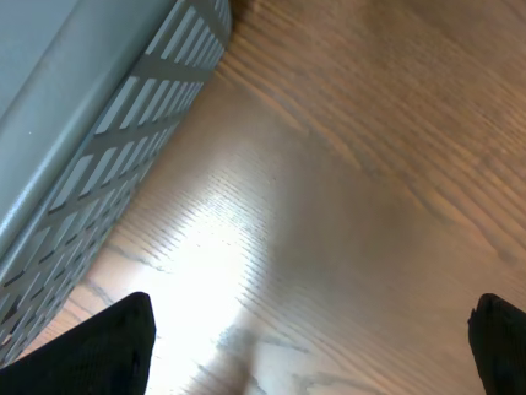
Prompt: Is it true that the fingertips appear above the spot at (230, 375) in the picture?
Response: yes

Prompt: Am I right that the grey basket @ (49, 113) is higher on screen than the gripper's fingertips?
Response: yes

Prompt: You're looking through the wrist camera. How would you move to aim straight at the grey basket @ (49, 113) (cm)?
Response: 7.1 centimeters left, then 3.9 centimeters up

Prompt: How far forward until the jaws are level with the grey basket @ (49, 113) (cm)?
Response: 3.5 centimeters

